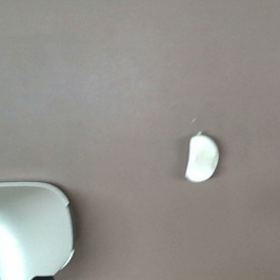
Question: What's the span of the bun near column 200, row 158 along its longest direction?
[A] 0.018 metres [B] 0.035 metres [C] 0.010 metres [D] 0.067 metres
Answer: D

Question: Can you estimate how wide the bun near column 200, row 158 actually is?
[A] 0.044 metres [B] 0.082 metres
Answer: A

